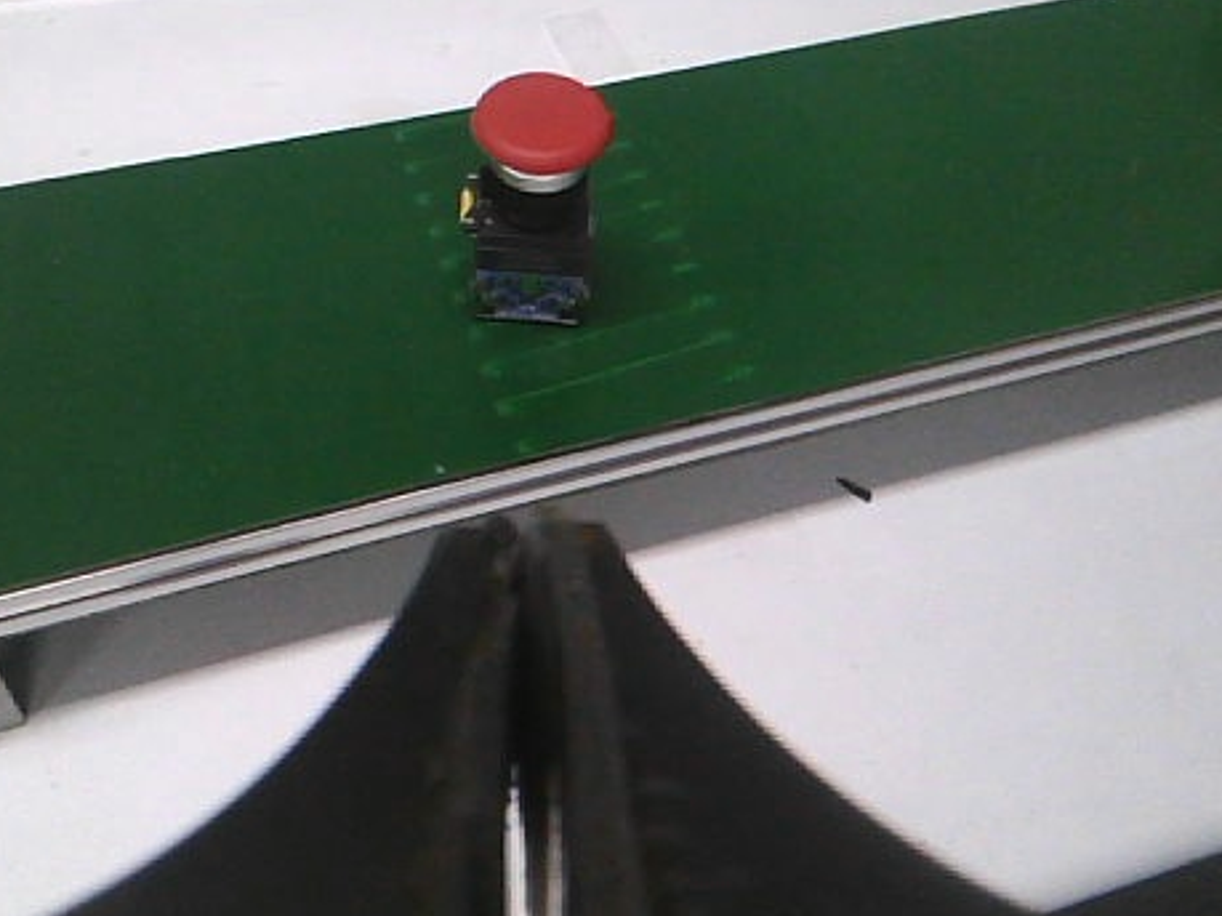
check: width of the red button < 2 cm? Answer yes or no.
no

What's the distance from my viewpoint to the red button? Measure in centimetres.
Close to 35 cm.

